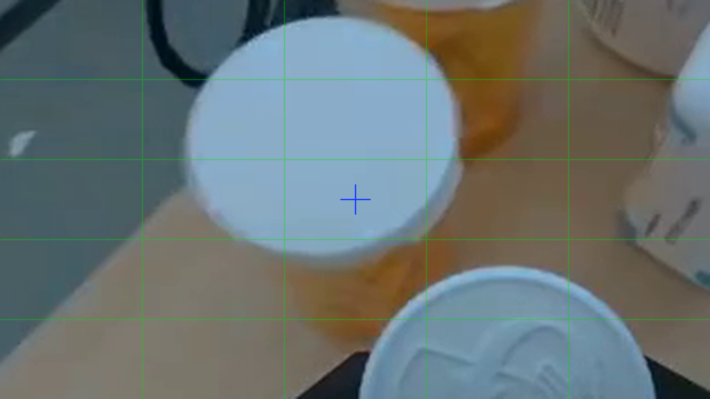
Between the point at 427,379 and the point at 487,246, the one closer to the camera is the point at 427,379.
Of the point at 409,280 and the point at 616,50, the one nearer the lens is the point at 409,280.
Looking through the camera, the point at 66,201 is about 137 centimeters away.
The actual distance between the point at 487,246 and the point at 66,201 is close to 131 centimeters.
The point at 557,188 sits 18 centimeters from the camera.
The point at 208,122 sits 12 centimeters from the camera.
